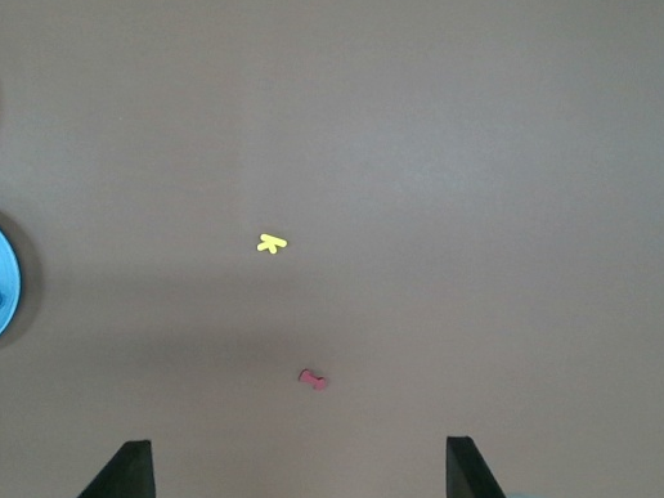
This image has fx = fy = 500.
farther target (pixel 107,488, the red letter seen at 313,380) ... the red letter seen at 313,380
